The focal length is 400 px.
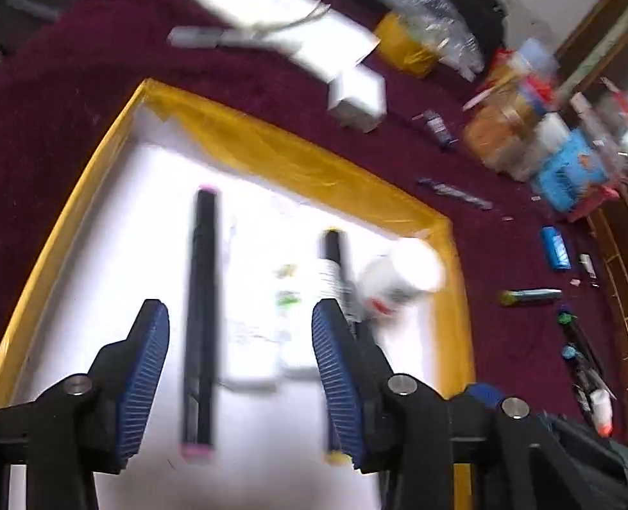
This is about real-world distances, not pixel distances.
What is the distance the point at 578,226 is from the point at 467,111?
321mm

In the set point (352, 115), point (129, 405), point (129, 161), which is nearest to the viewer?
point (129, 405)

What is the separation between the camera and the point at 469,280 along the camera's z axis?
1.111 ft

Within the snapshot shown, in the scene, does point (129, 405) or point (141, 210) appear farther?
point (141, 210)

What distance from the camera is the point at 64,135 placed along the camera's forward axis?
0.184 m

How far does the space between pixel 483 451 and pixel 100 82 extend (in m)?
0.276

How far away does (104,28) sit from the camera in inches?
9.47

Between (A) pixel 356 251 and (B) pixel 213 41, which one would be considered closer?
(A) pixel 356 251

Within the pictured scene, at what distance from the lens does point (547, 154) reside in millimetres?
501

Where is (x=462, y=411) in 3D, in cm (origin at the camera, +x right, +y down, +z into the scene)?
(3.6, 3.7, 8.4)

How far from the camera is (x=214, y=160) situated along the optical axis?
0.761ft

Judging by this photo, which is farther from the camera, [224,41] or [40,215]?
[224,41]

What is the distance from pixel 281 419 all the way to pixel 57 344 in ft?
0.363

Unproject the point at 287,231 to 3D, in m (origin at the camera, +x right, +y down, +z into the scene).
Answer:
(-0.016, -0.015, 0.244)

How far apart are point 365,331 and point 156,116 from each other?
17.4 cm

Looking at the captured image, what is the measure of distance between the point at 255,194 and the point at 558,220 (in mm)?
558

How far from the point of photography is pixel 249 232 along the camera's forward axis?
0.203 meters

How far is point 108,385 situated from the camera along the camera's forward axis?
2.94 inches

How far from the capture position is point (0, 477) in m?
0.052

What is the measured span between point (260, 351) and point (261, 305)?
2.3cm

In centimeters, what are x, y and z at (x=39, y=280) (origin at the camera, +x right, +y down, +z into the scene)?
(-9.9, 1.2, 12.0)

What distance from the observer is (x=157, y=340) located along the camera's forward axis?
103 mm

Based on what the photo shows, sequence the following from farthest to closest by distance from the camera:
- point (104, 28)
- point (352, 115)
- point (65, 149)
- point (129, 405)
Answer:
1. point (352, 115)
2. point (104, 28)
3. point (65, 149)
4. point (129, 405)
